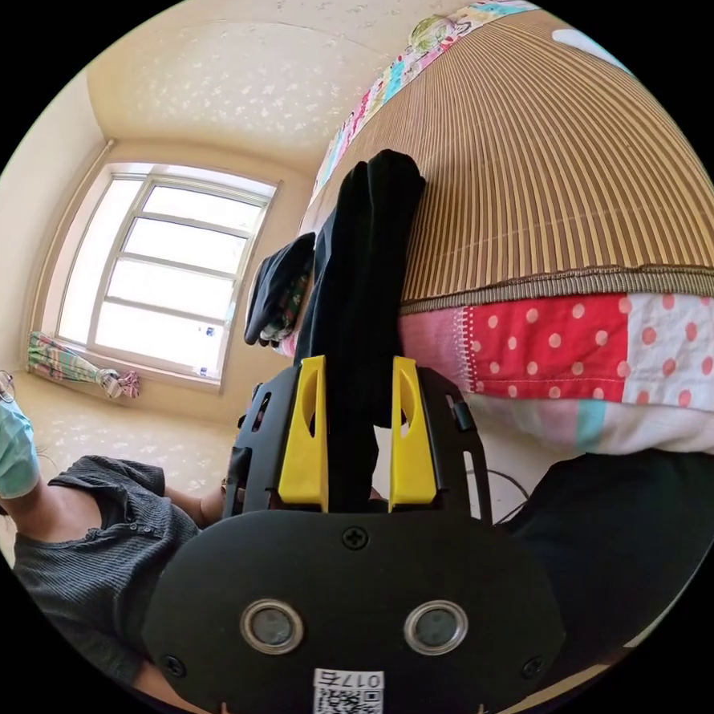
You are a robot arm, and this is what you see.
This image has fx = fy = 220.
quick q: pixel <176, 448> farther from cam than pixel <442, 212>? Write 1 for yes and 0 for no.
=> 1
In this picture, how far from the camera is pixel <231, 285> in inches? A rough figure will do. Reply in plain English.
=> Somewhere near 69 inches.
Distance from pixel <464, 212> to pixel <414, 438> in inches? A rough figure will do. Reply in plain English.
=> approx 8 inches
How far from the camera would you say pixel <414, 438> is in inches? A rough figure will do. Reply in plain English.
=> 3 inches, roughly.
Pixel <464, 212> is how far from the camera in inches? A rough figure will do. Reply in plain English.
=> Roughly 7 inches.
how far between pixel <442, 212> and pixel <162, 395>
Give it in inches. A rough figure will do. Reply in plain English.
=> Estimated: 85 inches.
Is the distance from the camera to pixel <162, 395> greater than the distance to pixel <537, 415>? Write 1 for yes and 0 for no.
=> 1
